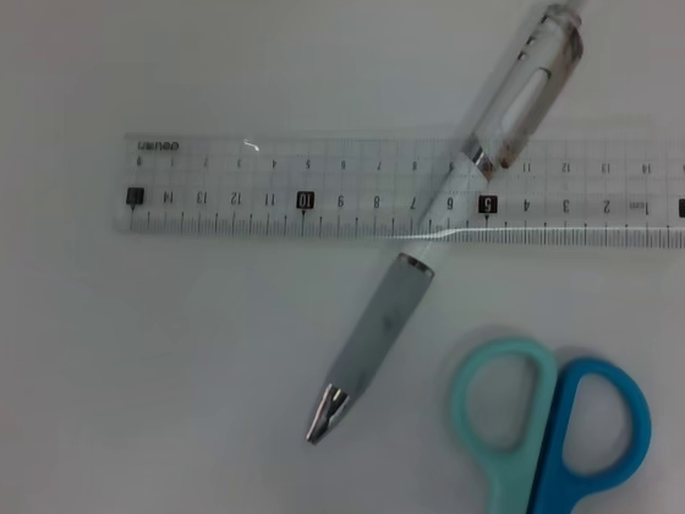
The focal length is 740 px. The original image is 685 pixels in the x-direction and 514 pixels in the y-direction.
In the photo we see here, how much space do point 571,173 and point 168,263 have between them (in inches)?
4.47

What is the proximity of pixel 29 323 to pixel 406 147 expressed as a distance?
116 mm

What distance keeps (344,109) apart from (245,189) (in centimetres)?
3.7

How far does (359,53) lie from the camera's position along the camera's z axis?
21.8 cm

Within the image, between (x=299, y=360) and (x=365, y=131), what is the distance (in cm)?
6.8

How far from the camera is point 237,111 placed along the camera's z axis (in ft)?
0.710

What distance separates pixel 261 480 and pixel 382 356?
4.6cm

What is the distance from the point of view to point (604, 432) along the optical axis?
198 millimetres

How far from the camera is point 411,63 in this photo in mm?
216

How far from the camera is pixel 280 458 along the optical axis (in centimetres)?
20.1

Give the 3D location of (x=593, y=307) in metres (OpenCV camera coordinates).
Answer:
(0.069, 0.014, 0.203)

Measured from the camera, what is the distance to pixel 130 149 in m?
0.216

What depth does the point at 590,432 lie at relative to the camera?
19.8 centimetres

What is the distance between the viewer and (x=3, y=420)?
20.6 centimetres

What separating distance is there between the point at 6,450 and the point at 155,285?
5.9 centimetres

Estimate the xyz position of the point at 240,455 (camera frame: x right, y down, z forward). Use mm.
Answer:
(-28, 54, 201)

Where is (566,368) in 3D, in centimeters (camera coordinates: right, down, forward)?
(6.0, 3.0, 19.9)

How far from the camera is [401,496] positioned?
198 millimetres
